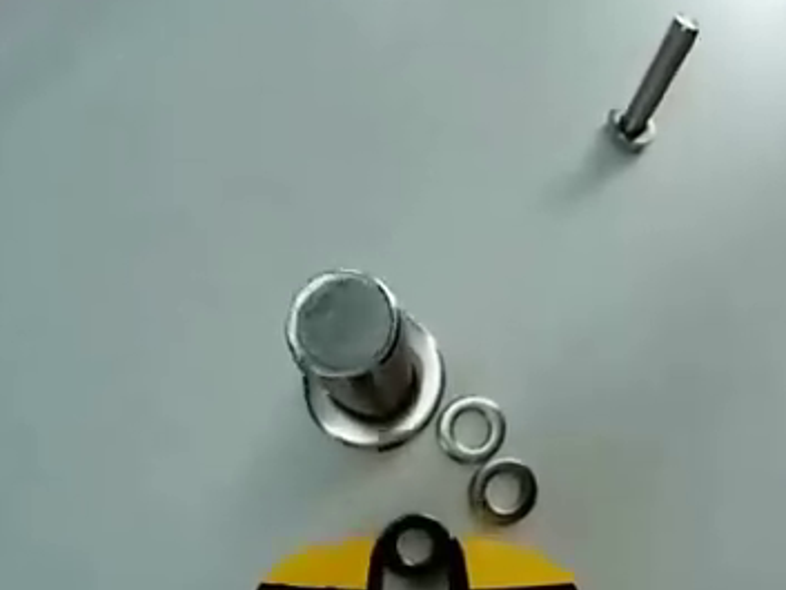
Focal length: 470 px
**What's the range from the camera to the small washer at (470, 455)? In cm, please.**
13.0 cm

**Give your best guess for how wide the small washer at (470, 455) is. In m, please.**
0.019 m

